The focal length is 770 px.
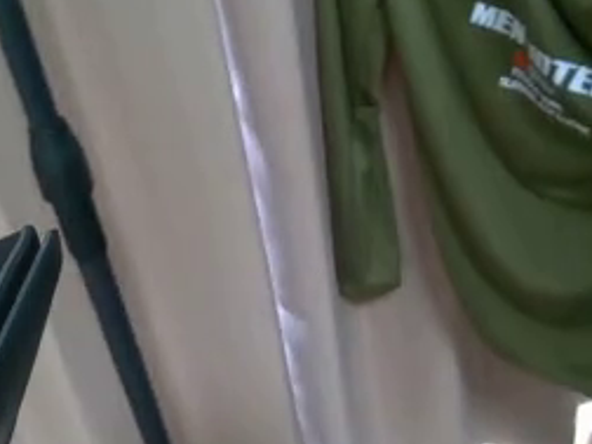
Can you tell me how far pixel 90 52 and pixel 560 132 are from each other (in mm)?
390

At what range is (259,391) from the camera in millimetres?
899

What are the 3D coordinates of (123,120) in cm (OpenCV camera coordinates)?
(-15.3, -8.8, 68.1)

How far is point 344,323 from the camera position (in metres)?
0.888

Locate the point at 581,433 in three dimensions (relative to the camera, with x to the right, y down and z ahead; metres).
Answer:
(0.446, 0.333, 1.183)

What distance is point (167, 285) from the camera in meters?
0.781

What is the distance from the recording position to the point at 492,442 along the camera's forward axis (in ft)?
3.748

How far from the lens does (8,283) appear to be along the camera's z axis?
0.597ft

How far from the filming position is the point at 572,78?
59.9cm

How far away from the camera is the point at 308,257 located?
81.5cm

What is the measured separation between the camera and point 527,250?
71.6cm

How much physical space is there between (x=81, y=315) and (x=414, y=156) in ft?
1.254

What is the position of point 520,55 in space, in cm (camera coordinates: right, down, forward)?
(18.2, -13.5, 64.1)

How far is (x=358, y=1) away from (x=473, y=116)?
5.77 inches

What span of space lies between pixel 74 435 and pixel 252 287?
0.256m

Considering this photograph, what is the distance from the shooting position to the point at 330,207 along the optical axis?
81.3cm

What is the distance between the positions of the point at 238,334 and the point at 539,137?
386 mm

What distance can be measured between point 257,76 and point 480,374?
56.6cm
